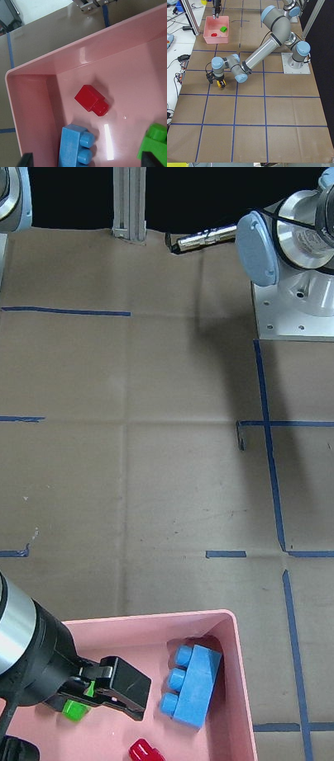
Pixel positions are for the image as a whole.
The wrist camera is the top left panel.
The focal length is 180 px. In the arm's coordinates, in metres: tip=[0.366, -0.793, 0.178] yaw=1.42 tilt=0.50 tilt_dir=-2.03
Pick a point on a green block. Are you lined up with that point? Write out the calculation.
Green block: pixel (164, 147)
Where the gripper would land: (126, 127)
Offset right in the image ≈ 0.061 m
Offset up in the image ≈ -0.021 m
Image right, in the arm's axes = (cos(yaw), sin(yaw)) = (cos(1.42), sin(1.42)) = (0.150, 0.989)
Image up, in the arm's axes = (-sin(yaw), cos(yaw)) = (-0.989, 0.150)
Move = offset right × image right + offset up × image up = 0.061 × (0.150, 0.989) + (-0.021) × (-0.989, 0.150) = (0.030, 0.057) m
Goal = tip + move = (0.366, -0.793) + (0.030, 0.057) = (0.396, -0.736) m
Length of the move = √(0.030² + 0.057²) = 0.064 m
Lined up (within 0.02 m)? 0.064 ≥ 0.02, so no
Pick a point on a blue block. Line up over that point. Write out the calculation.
Blue block: pixel (75, 151)
Where the gripper would land: (126, 127)
Offset right in the image ≈ -0.085 m
Offset up in the image ≈ -0.044 m
Image right, in the arm's axes = (cos(yaw), sin(yaw)) = (cos(1.42), sin(1.42)) = (0.150, 0.989)
Image up, in the arm's axes = (-sin(yaw), cos(yaw)) = (-0.989, 0.150)
Move = offset right × image right + offset up × image up = -0.085 × (0.150, 0.989) + (-0.044) × (-0.989, 0.150) = (0.031, -0.091) m
Goal = tip + move = (0.366, -0.793) + (0.031, -0.091) = (0.397, -0.884) m
Length of the move = √(0.031² + (-0.091)²) = 0.096 m
Lined up before moving (within 0.02 m)? 0.096 ≥ 0.02, so no
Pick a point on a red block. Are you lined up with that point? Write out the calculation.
Red block: pixel (91, 98)
Where the gripper would land: (126, 127)
Offset right in the image ≈ -0.049 m
Offset up in the image ≈ 0.051 m
Image right, in the arm's axes = (cos(yaw), sin(yaw)) = (cos(1.42), sin(1.42)) = (0.150, 0.989)
Image up, in the arm's axes = (-sin(yaw), cos(yaw)) = (-0.989, 0.150)
Move = offset right × image right + offset up × image up = -0.049 × (0.150, 0.989) + 0.051 × (-0.989, 0.150) = (-0.058, -0.041) m
Goal = tip + move = (0.366, -0.793) + (-0.058, -0.041) = (0.308, -0.834) m
Length of the move = √((-0.058)² + (-0.041)²) = 0.071 m
Lined up (within 0.02 m)? 0.071 ≥ 0.02, so no
